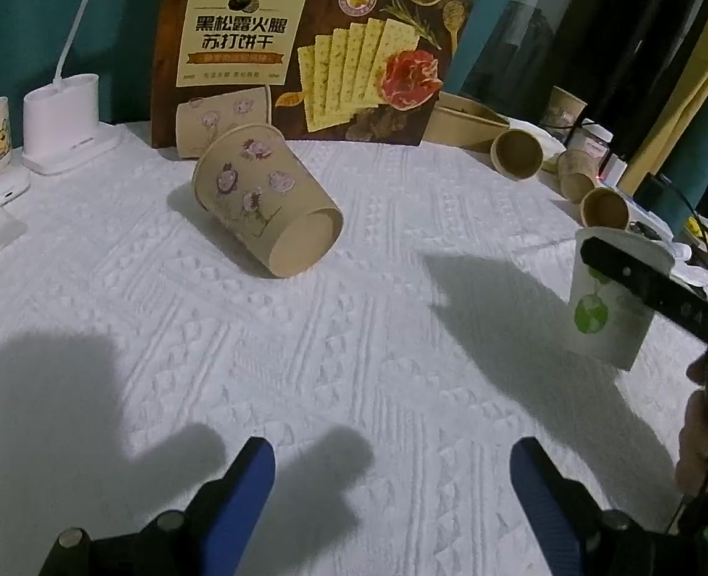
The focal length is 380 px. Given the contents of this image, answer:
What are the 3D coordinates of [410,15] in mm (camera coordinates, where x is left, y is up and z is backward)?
(-51, 302, -335)

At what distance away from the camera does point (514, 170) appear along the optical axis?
489 mm

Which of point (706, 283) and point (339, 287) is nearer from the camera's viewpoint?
point (339, 287)

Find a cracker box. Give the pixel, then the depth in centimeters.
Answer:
(309, 38), 31.9 centimeters

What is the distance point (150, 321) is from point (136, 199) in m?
0.135

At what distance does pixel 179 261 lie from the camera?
22.6 centimetres

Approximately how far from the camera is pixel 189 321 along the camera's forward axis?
0.195 meters

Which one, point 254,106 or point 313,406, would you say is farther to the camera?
point 254,106

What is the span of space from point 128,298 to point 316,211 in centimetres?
12.1

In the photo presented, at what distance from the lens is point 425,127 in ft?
1.497

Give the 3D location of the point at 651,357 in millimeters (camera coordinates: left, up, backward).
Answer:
(-290, -58, -283)

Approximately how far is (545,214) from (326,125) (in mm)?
285

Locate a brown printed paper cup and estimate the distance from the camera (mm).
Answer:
(266, 204), 203 mm

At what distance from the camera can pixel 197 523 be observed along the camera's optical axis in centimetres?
6.8

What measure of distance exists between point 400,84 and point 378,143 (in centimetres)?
8.1

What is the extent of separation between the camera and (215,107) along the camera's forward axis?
29.6 cm

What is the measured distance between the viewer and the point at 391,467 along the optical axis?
16.0 cm

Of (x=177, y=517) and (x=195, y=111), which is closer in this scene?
(x=177, y=517)

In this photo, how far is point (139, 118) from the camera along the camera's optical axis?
389 millimetres
